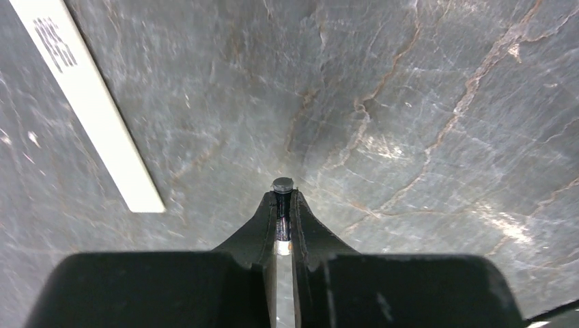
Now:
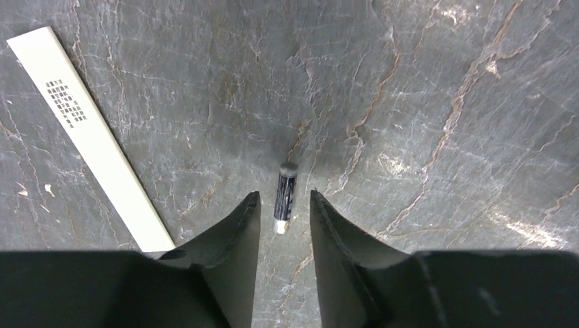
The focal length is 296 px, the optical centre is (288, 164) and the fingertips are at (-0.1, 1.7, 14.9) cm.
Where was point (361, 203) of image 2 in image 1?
[359, 180]
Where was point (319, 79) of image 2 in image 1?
[333, 46]
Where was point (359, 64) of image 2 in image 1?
[377, 33]
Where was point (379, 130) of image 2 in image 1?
[388, 106]
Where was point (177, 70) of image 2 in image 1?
[181, 21]
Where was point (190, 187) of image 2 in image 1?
[184, 148]
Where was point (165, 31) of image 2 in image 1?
out of view
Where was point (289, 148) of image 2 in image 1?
[293, 117]
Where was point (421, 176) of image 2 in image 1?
[423, 158]
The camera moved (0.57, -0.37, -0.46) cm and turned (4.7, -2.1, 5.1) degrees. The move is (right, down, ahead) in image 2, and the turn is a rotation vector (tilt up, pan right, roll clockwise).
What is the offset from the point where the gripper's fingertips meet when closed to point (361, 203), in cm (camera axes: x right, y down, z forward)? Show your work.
Same point in image 1: (359, 180)
Lens distortion: small
Without the rotation = (359, 180) rotated by (-4.7, 2.1, -5.1) degrees = (373, 198)
Disparity in x = 373 − 361 = 12 px
Pixels from centre = 373 − 288 = 85 px
Depth = (focal length × move right − pixels from centre × move ahead) / disparity = (296 × 0.57 − 85 × (-0.46)) / 12 = (168.72 − (-39.1)) / 12 = 207.82 / 12 = 17.3 cm
Right of the camera = (x − centre x) × depth / focal length = (361 − 288) × 17.3 / 296 = 4.3 cm
Down from the camera = (y − centre y) × depth / focal length = (203 − 164) × 17.3 / 296 = 2.3 cm
Offset = (right, down, depth) − fingertips = (4.3, 2.3, 17.3) − (-0.1, 1.7, 14.9) = (4.4, 0.6, 2.4) cm
Between the fingers? no
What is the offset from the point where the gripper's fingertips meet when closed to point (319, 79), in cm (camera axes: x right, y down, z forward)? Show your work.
Same point in image 1: (333, 46)
Lens distortion: small
Without the rotation = (333, 46) rotated by (-4.7, 2.1, -5.1) degrees = (333, 69)
Disparity in x = 333 − 319 = 14 px
Pixels from centre = 333 − 288 = 45 px
Depth = (focal length × move right − pixels from centre × move ahead) / disparity = (296 × 0.57 − 45 × (-0.46)) / 14 = (168.72 − (-20.7)) / 14 = 189.42 / 14 = 13.5 cm
Right of the camera = (x − centre x) × depth / focal length = (319 − 288) × 13.5 / 296 = 1.4 cm
Down from the camera = (y − centre y) × depth / focal length = (79 − 164) × 13.5 / 296 = -3.9 cm
Offset = (right, down, depth) − fingertips = (1.4, -3.9, 13.5) − (-0.1, 1.7, 14.9) = (1.5, -5.6, -1.4) cm
Between the fingers? no
